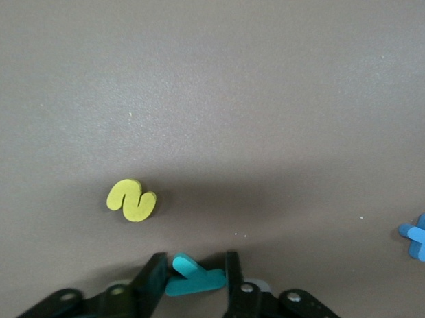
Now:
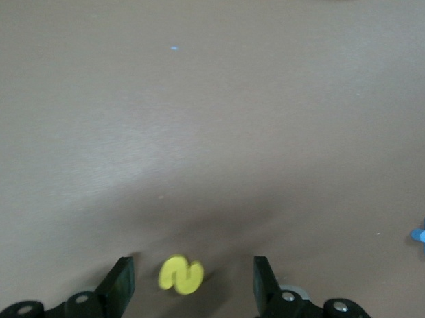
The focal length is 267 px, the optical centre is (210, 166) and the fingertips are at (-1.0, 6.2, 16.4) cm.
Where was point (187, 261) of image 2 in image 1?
[140, 187]
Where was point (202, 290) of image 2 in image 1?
[152, 224]
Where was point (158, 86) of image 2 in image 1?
out of view
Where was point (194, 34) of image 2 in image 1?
out of view
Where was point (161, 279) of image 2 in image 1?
[109, 199]
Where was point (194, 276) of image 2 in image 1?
[145, 205]
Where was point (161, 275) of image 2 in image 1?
[110, 194]
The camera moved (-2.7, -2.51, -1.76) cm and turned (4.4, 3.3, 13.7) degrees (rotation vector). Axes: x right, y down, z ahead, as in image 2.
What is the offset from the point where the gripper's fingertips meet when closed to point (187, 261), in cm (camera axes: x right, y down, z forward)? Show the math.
Match in image 1: (140, 187)
Lens distortion: small
Without the rotation = (140, 187) rotated by (-4.4, -3.3, -13.7) degrees = (132, 227)
Parallax in x = 132 − 187 = -55 px
Pixels from centre = 132 − 210 = -78 px
Depth = (focal length × move right − pixels from centre × move ahead) ÷ parallax = (267 × (-2.7) − (-78) × (-1.76)) ÷ (-55) = (-720.9 − 137.28) ÷ (-55) = -858.18 ÷ (-55) = 15.6 cm
Right of the camera = (x − centre x) × depth ÷ focal length = (187 − 210) × 15.6 ÷ 267 = -1.3 cm
Down from the camera = (y − centre y) × depth ÷ focal length = (261 − 166) × 15.6 ÷ 267 = 5.6 cm
From the fingertips = (right, down, depth) − fingertips = (-1.3, 5.6, 15.6) − (-1.0, 6.2, 16.4) = (-0.3, -0.6, -0.8) cm
Between the fingers? yes
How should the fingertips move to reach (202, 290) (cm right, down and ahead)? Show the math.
Match in image 1: (152, 224)
Lens distortion: small
Without the rotation = (152, 224) rotated by (-4.4, -3.3, -13.7) degrees = (153, 261)
Parallax in x = 153 − 202 = -49 px
Pixels from centre = 153 − 210 = -57 px
Depth = (focal length × move right − pixels from centre × move ahead) ÷ parallax = (267 × (-2.7) − (-57) × (-1.76)) ÷ (-49) = (-720.9 − 100.32) ÷ (-49) = -821.22 ÷ (-49) = 16.8 cm
Right of the camera = (x − centre x) × depth ÷ focal length = (202 − 210) × 16.8 ÷ 267 = -0.5 cm
Down from the camera = (y − centre y) × depth ÷ focal length = (290 − 166) × 16.8 ÷ 267 = 7.8 cm
From the fingertips = (right, down, depth) − fingertips = (-0.5, 7.8, 16.8) − (-1.0, 6.2, 16.4) = (0.5, 1.6, 0.4) cm
Between the fingers? maybe
